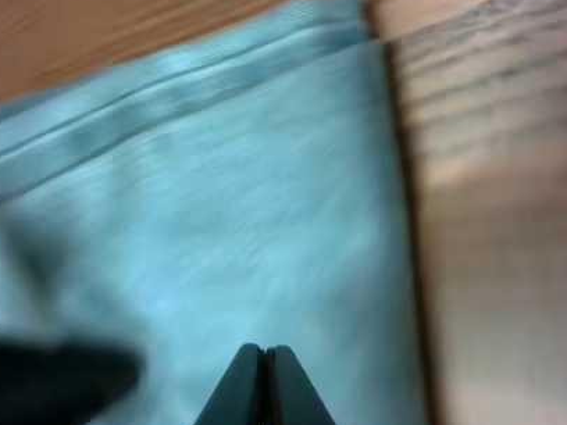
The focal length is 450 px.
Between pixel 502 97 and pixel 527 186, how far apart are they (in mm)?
25

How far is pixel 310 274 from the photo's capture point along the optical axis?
0.517ft

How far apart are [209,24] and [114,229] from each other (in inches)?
4.03

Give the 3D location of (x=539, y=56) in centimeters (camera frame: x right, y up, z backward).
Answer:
(6.4, 3.9, -11.4)

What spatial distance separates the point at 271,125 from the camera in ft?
0.51

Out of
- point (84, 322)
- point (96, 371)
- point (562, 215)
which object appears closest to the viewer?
point (562, 215)

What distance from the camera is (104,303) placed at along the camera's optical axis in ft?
0.71

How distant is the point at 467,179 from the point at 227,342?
110 millimetres

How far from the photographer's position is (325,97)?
0.466ft

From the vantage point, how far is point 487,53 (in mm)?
119

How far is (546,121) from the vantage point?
0.12 m

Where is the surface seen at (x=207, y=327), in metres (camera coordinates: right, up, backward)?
(-0.032, -0.047, -0.186)

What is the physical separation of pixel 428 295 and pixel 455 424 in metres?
0.05

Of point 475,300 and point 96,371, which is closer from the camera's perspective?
point 475,300

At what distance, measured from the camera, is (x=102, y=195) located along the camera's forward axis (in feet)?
0.68

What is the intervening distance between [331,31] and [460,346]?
4.17 inches

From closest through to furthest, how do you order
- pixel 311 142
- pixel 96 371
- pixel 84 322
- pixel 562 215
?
pixel 562 215 → pixel 311 142 → pixel 96 371 → pixel 84 322

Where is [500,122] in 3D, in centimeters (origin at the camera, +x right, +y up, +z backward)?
(5.8, 2.4, -12.2)

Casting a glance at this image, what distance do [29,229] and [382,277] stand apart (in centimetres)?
19.3

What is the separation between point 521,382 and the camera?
13.8 centimetres

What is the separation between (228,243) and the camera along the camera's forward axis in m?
0.17
